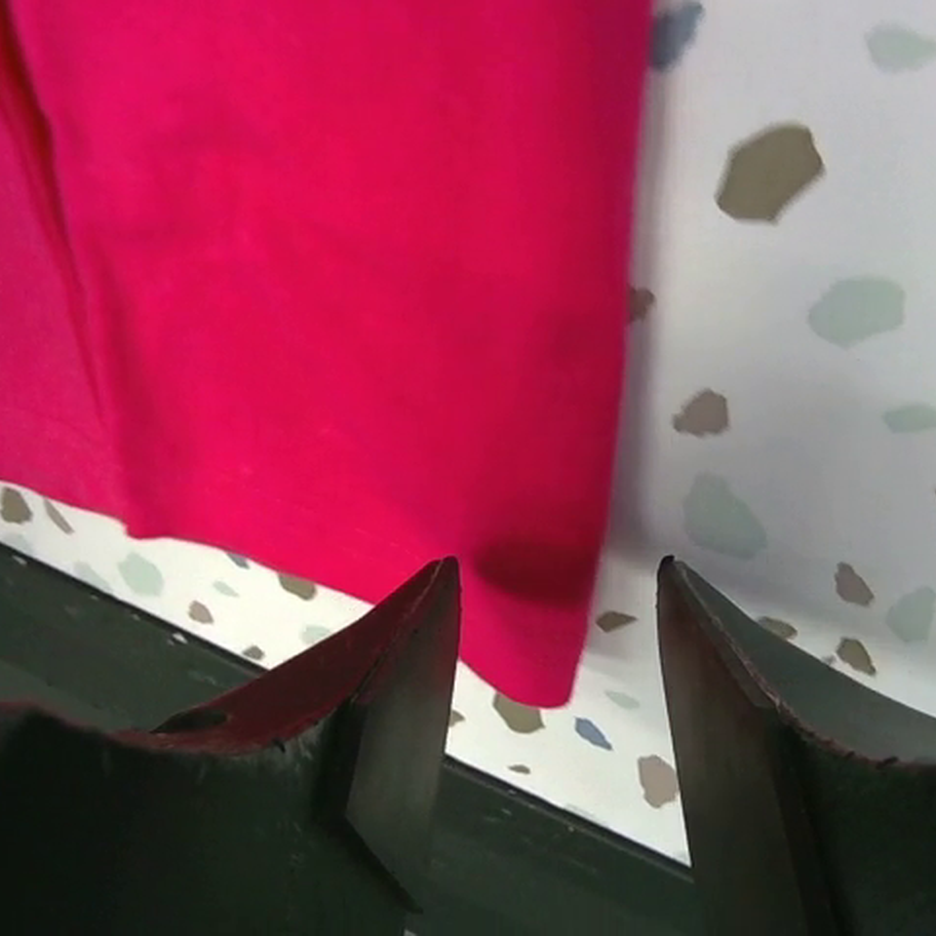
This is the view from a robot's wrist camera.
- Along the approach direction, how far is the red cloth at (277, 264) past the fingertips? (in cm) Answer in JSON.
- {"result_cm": 4.5}
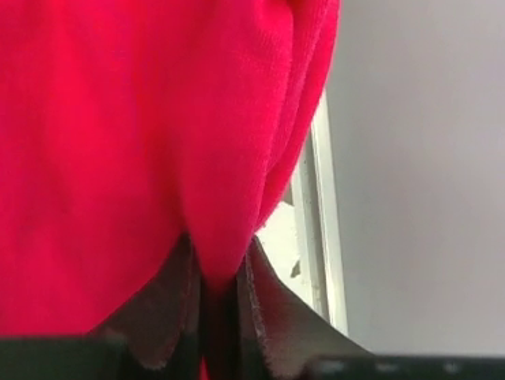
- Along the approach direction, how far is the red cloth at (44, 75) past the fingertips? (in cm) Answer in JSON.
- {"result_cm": 3.1}
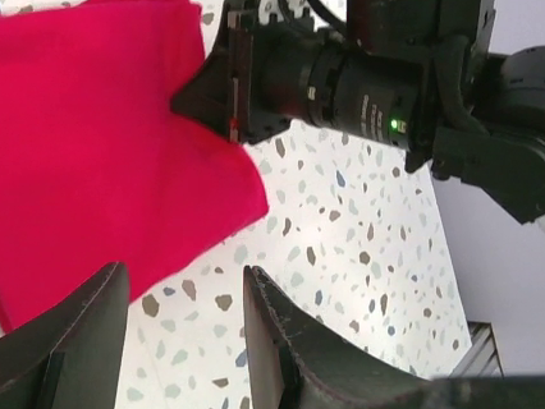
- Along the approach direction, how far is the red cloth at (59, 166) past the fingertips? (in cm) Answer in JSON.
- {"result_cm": 16.2}
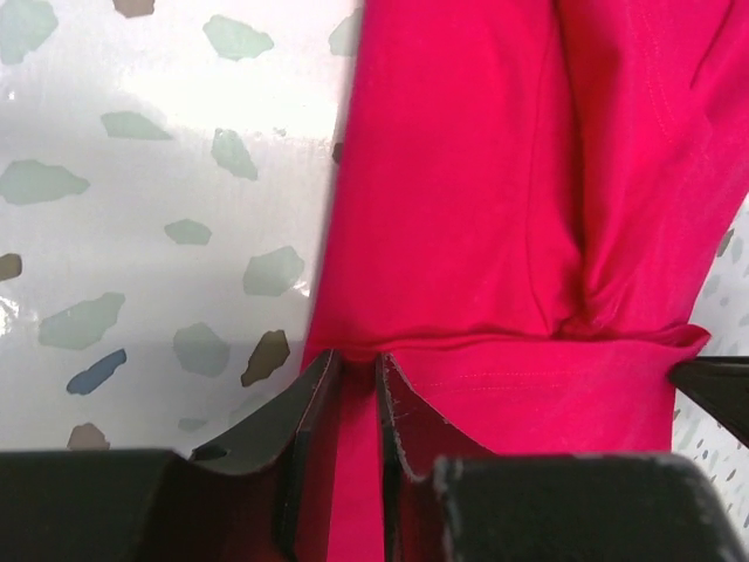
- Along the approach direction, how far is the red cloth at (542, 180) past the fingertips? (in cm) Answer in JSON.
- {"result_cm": 6.6}
